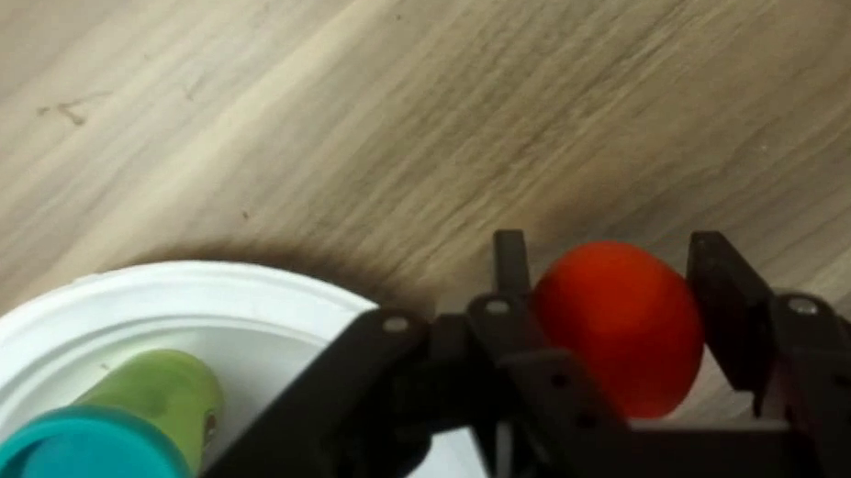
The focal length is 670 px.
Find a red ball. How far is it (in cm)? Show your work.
Location: (613, 302)
Edge pixels: (565, 256), (691, 386)
Apparent size = sqrt((691 - 565)^2 + (386 - 256)^2) = 181 px
Physical size ≈ 4.1 cm
Distance = focal length * physical size / apparent size = 670 * 4.1 / 181 = 15.2 cm
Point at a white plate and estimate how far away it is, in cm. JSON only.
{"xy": [246, 316], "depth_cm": 20.8}
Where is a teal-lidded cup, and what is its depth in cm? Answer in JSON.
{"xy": [111, 450], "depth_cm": 16.5}
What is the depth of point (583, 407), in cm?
9.1
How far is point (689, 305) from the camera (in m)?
0.15
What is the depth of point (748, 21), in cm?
19.9
